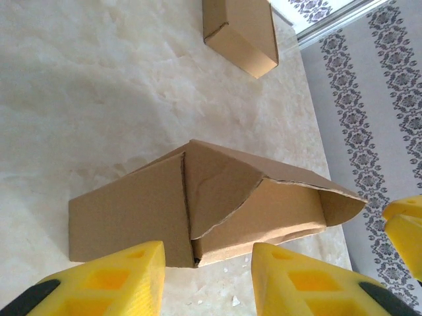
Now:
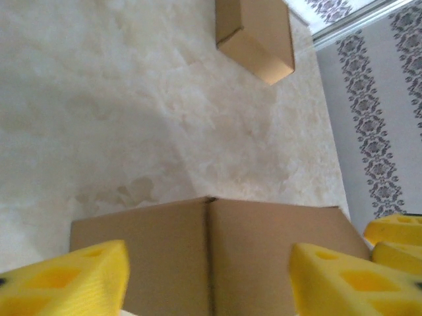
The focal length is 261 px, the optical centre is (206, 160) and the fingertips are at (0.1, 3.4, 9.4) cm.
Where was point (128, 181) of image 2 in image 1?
[124, 159]
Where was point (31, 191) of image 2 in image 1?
[37, 163]
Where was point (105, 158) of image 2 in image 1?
[103, 138]
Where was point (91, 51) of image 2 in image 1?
[89, 42]
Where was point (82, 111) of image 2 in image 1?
[81, 95]
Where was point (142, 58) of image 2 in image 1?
[135, 49]
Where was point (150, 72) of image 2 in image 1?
[142, 63]
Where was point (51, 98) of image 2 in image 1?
[53, 82]
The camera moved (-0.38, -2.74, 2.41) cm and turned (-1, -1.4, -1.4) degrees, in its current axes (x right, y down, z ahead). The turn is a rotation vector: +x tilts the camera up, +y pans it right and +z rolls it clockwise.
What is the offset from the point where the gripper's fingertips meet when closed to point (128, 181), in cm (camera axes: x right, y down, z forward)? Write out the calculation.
Match in image 1: (124, 159)
Lens distortion: small
Without the rotation = (124, 159) rotated by (1, 1.4, 1.4) degrees = (131, 153)
Shift in y = 153 - 181 = -28 px
Pixels from centre = 153 - 160 = -7 px
Depth = (focal length * move down - pixels from centre * move ahead) / shift = (261 * (-2.74) - (-7) * 2.41) / (-28) = (-715.14 - (-16.87)) / (-28) = -698.27 / (-28) = 24.9 cm
Right of the camera = (x - centre x) * depth / focal length = (128 - 206) * 24.9 / 261 = -7.4 cm
Down from the camera = (y - centre y) * depth / focal length = (181 - 160) * 24.9 / 261 = 2.0 cm
From the fingertips = (right, down, depth) - fingertips = (-7.4, 2.0, 24.9) - (0.1, 3.4, 9.4) = (-7.5, -1.4, 15.5) cm
Between the fingers? no
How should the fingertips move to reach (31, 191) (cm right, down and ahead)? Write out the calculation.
Match in image 1: (37, 163)
Lens distortion: small
Without the rotation = (37, 163) rotated by (1, 1.4, 1.4) degrees = (46, 154)
Shift in y = 154 - 191 = -37 px
Pixels from centre = 154 - 160 = -6 px
Depth = (focal length * move down - pixels from centre * move ahead) / shift = (261 * (-2.74) - (-6) * 2.41) / (-37) = (-715.14 - (-14.46)) / (-37) = -700.68 / (-37) = 18.9 cm
Right of the camera ~ -12.9 cm
Down from the camera ~ 2.3 cm
From the fingertips = (right, down, depth) - fingertips = (-12.9, 2.3, 18.9) - (0.1, 3.4, 9.4) = (-13.0, -1.1, 9.5) cm
Between the fingers? no
